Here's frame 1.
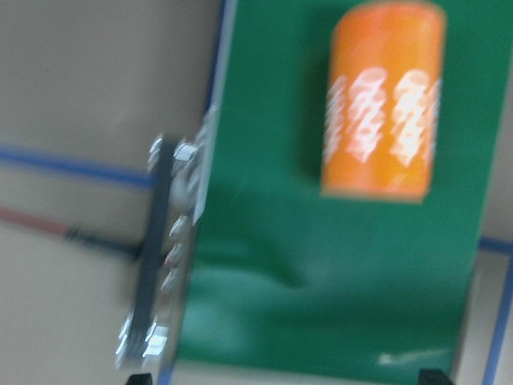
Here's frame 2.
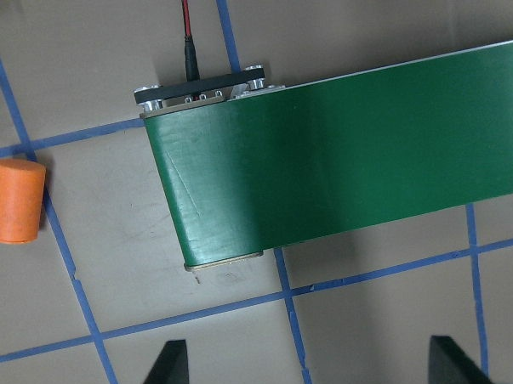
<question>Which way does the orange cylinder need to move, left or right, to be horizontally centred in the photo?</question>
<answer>right</answer>
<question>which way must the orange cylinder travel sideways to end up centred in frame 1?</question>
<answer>left</answer>
